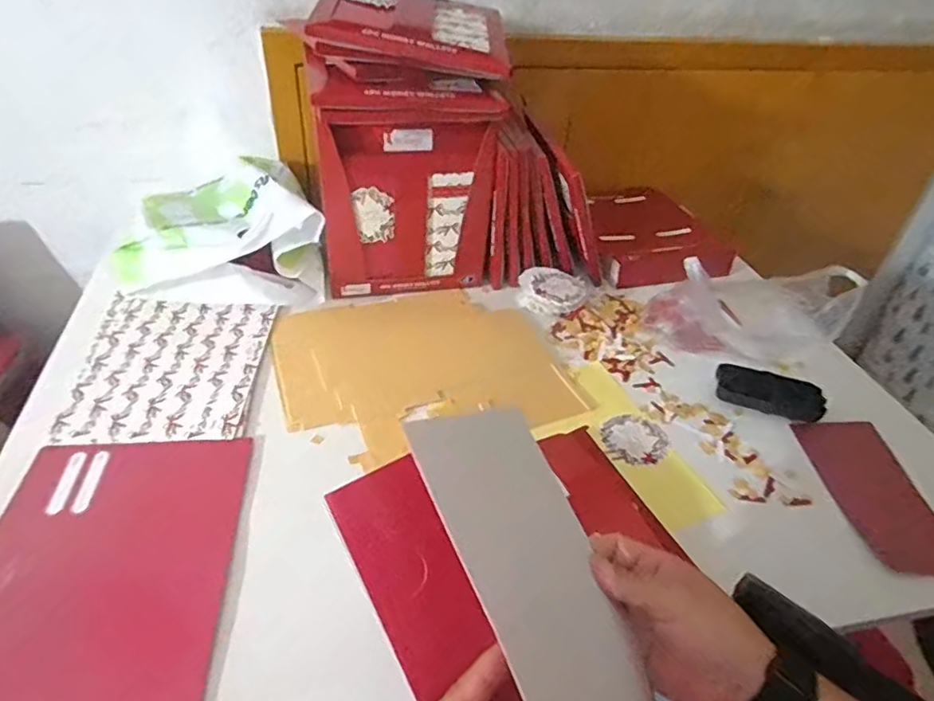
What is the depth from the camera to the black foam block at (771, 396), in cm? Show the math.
Edge pixels: (716, 379), (826, 409)
Physical size parallel to the image plane ≈ 12.8 cm
Apparent size = √((826 - 716)² + (409 - 379)²) = 114 px
Focal length ≈ 570 px
Depth = focal length · physical size / apparent size = 570 · 12.8 / 114 = 64.0 cm
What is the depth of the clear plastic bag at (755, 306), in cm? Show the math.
Edge pixels: (645, 307), (851, 317)
Physical size parallel to the image plane ≈ 25.5 cm
Apparent size = √((851 - 645)² + (317 - 307)²) = 206 px
Depth = focal length · physical size / apparent size = 570 · 25.5 / 206 = 70.6 cm
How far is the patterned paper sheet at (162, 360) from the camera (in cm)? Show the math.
Edge pixels: (49, 442), (276, 309)
Physical size parallel to the image plane ≈ 28.7 cm
Apparent size = √((276 - 49)² + (442 - 309)²) = 263 px
Depth = focal length · physical size / apparent size = 570 · 28.7 / 263 = 62.2 cm
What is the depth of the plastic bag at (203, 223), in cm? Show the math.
Edge pixels: (108, 264), (322, 265)
Physical size parallel to the image plane ≈ 28.0 cm
Apparent size = √((322 - 108)² + (265 - 264)²) = 214 px
Depth = focal length · physical size / apparent size = 570 · 28.0 / 214 = 74.6 cm
